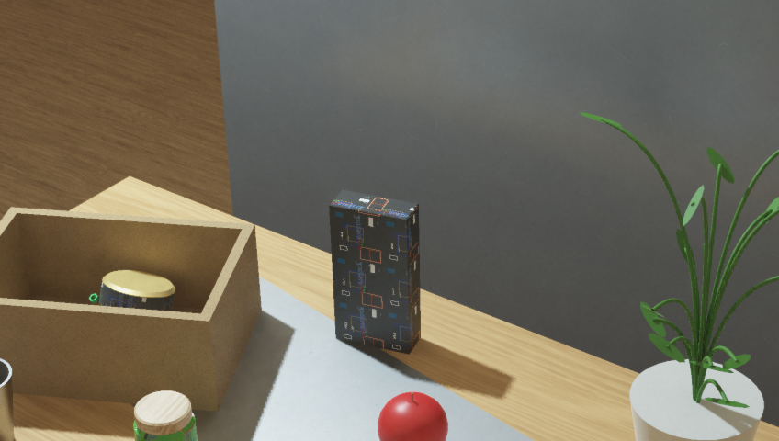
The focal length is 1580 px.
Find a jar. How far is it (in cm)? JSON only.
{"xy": [164, 418], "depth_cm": 155.0}
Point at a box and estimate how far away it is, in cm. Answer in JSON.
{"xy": [376, 270], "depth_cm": 177.0}
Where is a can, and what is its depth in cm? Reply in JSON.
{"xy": [137, 290], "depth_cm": 179.9}
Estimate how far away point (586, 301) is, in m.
2.060
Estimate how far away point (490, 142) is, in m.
2.043
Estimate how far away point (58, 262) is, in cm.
189.9
